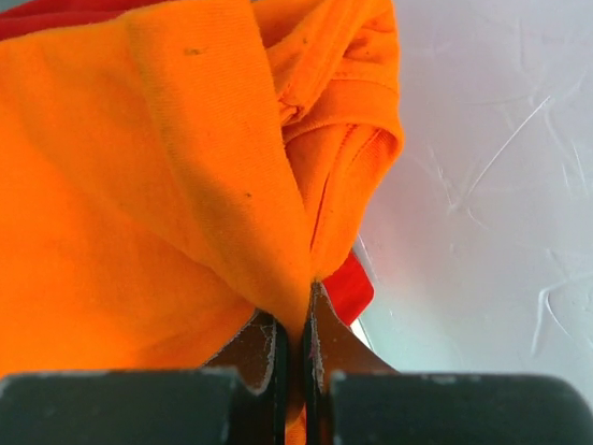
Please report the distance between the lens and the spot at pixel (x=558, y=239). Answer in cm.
17.8
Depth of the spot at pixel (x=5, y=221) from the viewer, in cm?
16.9
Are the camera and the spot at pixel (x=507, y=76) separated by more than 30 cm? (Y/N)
N.
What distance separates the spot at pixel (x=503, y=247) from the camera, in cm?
20.3
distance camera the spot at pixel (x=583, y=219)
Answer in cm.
16.6
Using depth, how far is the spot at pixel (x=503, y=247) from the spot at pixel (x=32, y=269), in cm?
21.2
